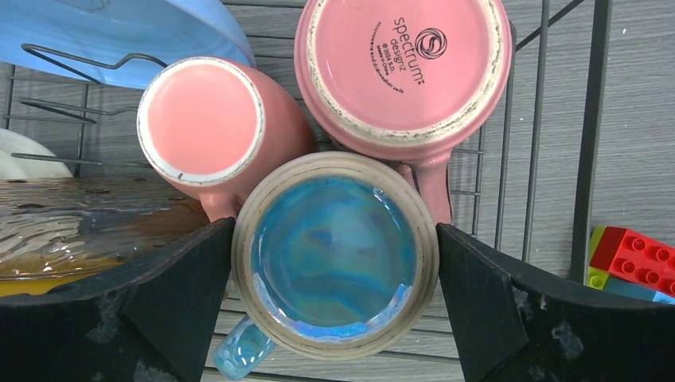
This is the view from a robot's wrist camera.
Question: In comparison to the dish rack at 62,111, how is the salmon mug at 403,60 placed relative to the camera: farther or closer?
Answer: closer

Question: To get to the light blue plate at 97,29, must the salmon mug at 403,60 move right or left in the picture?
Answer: left

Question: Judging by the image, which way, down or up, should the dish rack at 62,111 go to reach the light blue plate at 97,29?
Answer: up

